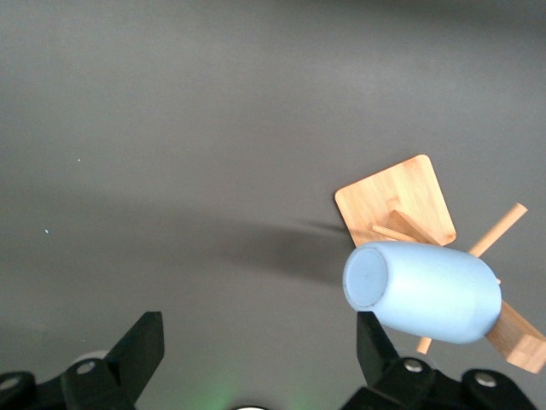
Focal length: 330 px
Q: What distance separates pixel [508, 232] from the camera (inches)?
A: I'd say 21.6 in.
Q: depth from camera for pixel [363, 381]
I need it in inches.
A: 24.7 in, roughly.
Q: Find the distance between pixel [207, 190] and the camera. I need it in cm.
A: Approximately 55.9 cm.
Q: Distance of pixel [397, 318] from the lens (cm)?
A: 22.7 cm.
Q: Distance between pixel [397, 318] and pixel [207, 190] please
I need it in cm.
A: ~40.0 cm
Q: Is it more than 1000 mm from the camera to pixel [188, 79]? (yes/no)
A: No.
